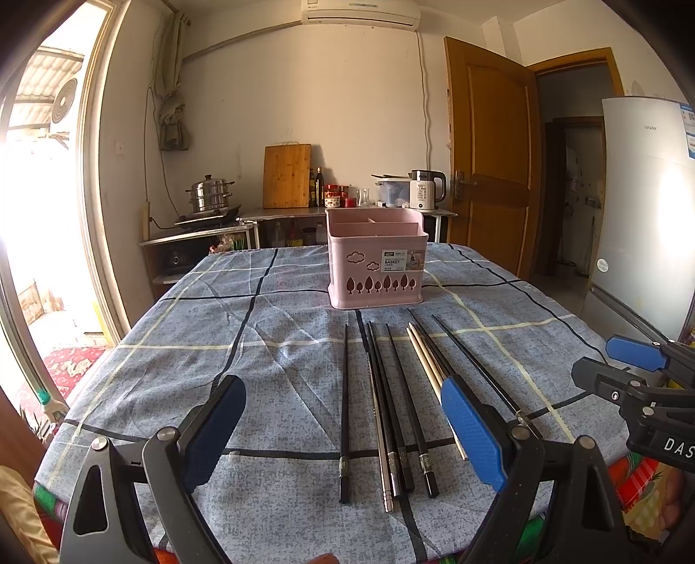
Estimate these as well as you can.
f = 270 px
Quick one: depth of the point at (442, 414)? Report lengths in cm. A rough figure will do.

22 cm.

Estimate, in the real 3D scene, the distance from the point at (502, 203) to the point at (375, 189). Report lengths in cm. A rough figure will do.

88 cm.

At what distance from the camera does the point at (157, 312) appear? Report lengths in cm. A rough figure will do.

39 cm.

